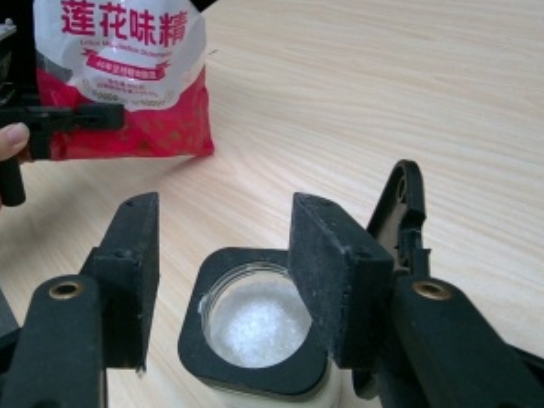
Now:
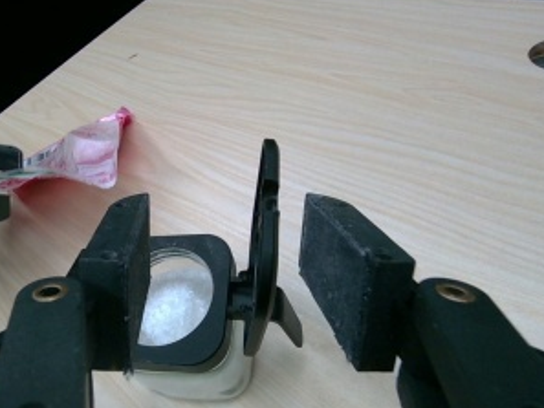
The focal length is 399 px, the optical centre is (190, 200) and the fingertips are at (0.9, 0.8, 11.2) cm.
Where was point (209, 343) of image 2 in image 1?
[308, 373]
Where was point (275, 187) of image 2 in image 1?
[420, 219]
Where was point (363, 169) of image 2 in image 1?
[473, 187]
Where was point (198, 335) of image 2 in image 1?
[295, 363]
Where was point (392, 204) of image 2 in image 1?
[510, 229]
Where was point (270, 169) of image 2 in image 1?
[415, 198]
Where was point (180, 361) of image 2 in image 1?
[276, 388]
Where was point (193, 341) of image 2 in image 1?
[288, 368]
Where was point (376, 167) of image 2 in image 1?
[489, 186]
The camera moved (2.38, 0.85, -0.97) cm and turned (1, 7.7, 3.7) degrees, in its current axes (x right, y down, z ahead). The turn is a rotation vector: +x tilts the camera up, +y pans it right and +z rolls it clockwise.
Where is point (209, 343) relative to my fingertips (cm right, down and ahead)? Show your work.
Match in image 1: (308, 373)
Lens distortion: small
With the camera's turn undone = (308, 373) rotated by (-1, -7.7, -3.7) degrees = (263, 370)
Parallax in x = 263 - 209 = 54 px
Pixels from centre = 263 - 190 = 73 px
Depth = (focal length * move right - pixels from centre * move ahead) / parallax = (399 * 2.38 - 73 * (-0.97)) / 54 = (949.62 - (-70.81)) / 54 = 1020.43 / 54 = 18.9 cm
Right of the camera = (x - centre x) * depth / focal length = (209 - 190) * 18.9 / 399 = 0.9 cm
Down from the camera = (y - centre y) * depth / focal length = (343 - 200) * 18.9 / 399 = 6.8 cm
From the fingertips = (right, down, depth) - fingertips = (0.9, 6.8, 18.9) - (0.9, 0.8, 11.2) = (0.0, 6.0, 7.7) cm
Between the fingers? no
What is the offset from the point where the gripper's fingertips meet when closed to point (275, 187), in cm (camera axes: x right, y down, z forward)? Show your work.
Match in image 1: (420, 219)
Lens distortion: small
With the camera's turn undone = (420, 219) rotated by (-1, -7.7, -3.7) degrees = (354, 212)
Parallax in x = 354 - 275 = 79 px
Pixels from centre = 354 - 190 = 164 px
Depth = (focal length * move right - pixels from centre * move ahead) / parallax = (399 * 2.38 - 164 * (-0.97)) / 79 = (949.62 - (-159.08)) / 79 = 1108.7 / 79 = 14.0 cm
Right of the camera = (x - centre x) * depth / focal length = (275 - 190) * 14.0 / 399 = 3.0 cm
Down from the camera = (y - centre y) * depth / focal length = (187 - 200) * 14.0 / 399 = -0.5 cm
From the fingertips = (right, down, depth) - fingertips = (3.0, -0.5, 14.0) - (0.9, 0.8, 11.2) = (2.1, -1.3, 2.8) cm
Between the fingers? no
